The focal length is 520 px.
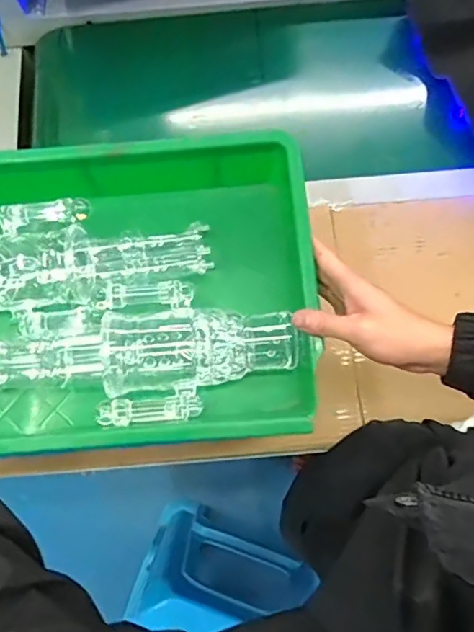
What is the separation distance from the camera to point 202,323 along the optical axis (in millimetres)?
494

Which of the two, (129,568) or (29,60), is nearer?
(29,60)

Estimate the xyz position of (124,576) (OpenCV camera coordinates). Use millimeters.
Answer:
(-309, 704, 1501)

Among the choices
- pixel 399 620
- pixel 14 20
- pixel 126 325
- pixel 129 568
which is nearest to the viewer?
pixel 399 620

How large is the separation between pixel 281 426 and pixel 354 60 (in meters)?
0.640

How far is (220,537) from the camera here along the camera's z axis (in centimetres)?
115.8

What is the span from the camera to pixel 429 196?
0.684m

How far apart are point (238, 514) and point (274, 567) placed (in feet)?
0.571

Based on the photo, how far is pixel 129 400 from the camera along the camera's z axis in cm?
49.4

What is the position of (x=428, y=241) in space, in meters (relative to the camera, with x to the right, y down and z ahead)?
(0.248, -0.099, 0.667)

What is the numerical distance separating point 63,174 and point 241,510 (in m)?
1.001

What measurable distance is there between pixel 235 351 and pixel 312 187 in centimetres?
29.2

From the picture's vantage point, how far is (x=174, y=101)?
35.27 inches

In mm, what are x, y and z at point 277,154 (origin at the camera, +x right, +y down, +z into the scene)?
(41, -163, 509)

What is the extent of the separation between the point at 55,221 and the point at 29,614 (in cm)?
32.2

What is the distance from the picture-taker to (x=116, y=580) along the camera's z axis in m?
1.498

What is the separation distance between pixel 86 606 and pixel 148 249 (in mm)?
299

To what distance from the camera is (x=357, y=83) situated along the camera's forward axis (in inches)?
33.20

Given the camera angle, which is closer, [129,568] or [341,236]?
[341,236]

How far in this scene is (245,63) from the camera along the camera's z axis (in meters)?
0.840

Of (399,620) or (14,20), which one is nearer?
(399,620)

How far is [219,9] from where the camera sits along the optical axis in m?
0.773

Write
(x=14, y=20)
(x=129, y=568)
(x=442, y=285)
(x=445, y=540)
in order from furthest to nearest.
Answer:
(x=129, y=568)
(x=14, y=20)
(x=442, y=285)
(x=445, y=540)
